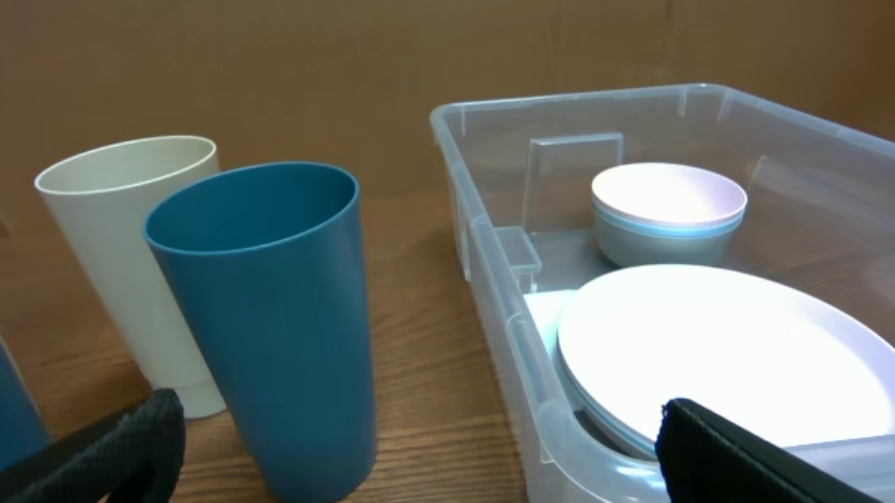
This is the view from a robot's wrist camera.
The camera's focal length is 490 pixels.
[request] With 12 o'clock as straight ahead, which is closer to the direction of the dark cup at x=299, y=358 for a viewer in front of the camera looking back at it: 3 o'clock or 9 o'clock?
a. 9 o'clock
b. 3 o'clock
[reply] b
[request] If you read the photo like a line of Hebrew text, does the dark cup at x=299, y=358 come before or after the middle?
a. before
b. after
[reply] b
